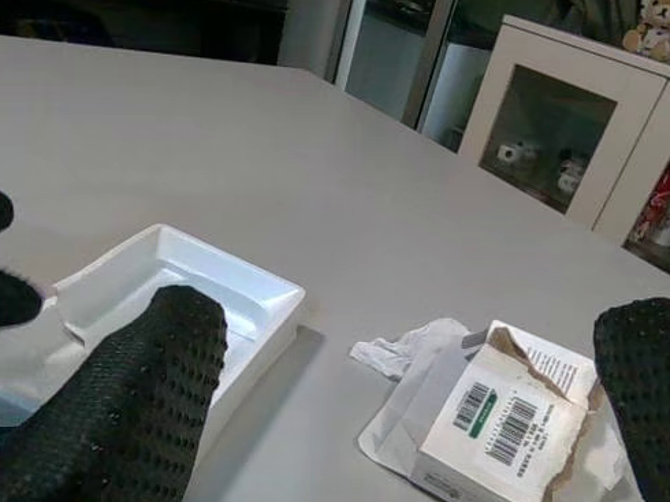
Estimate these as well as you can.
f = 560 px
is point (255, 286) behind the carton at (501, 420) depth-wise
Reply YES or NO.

YES

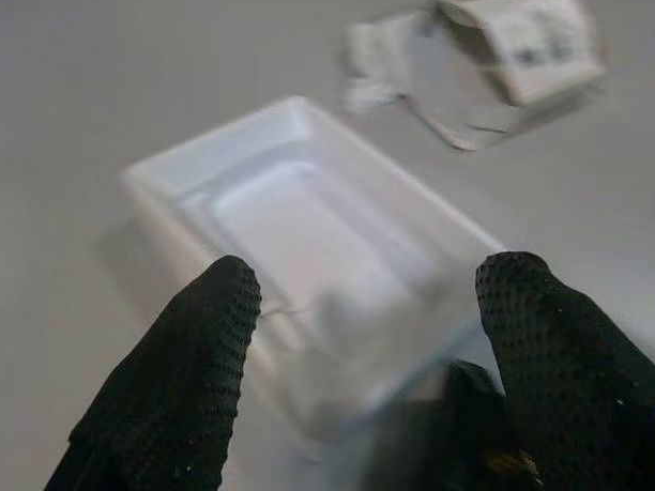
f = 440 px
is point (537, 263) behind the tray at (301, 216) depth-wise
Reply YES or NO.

NO

